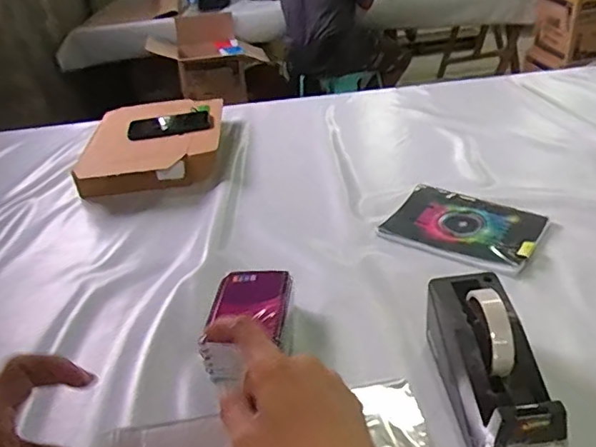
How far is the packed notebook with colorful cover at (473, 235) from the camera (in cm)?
82.9
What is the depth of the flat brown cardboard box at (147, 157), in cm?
112.5
